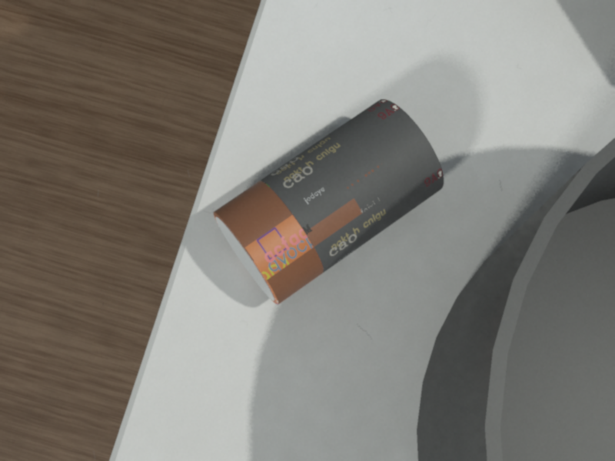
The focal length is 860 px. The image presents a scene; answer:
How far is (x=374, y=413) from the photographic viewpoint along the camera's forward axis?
0.259 metres

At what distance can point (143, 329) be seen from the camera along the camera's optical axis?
3.583 ft

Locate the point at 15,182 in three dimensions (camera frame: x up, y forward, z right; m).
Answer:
(0.063, 1.129, -0.382)

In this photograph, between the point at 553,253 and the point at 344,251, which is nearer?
the point at 344,251

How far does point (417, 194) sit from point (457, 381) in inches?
2.61

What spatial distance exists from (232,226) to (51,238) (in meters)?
0.930

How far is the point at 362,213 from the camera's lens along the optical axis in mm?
243

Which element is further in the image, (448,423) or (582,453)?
(582,453)

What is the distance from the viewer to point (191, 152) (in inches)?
45.23

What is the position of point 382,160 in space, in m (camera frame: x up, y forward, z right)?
(0.020, 0.243, 0.021)

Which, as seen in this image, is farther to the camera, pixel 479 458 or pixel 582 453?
pixel 582 453

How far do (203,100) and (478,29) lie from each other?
0.906 metres

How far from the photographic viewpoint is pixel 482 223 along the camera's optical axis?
274mm

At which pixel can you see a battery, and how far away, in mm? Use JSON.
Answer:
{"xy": [330, 199], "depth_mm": 240}

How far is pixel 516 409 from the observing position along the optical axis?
0.257 m

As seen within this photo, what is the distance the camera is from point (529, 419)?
0.841ft

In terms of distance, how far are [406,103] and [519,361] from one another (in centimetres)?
9.0

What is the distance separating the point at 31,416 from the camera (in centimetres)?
106.2
